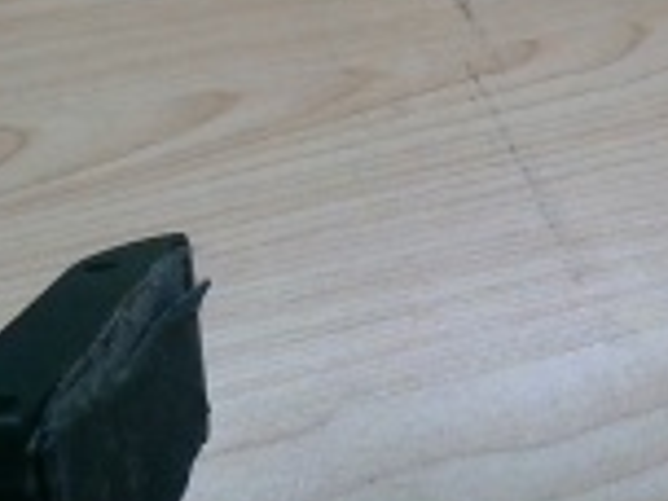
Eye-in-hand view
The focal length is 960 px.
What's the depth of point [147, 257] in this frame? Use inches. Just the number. 4.1
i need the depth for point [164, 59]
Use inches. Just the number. 10.2
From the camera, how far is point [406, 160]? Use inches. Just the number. 9.4
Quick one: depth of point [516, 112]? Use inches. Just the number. 9.8
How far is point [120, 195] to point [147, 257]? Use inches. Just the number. 5.2
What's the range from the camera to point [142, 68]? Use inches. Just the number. 10.1
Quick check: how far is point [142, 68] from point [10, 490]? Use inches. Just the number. 7.7
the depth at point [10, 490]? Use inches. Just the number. 3.0
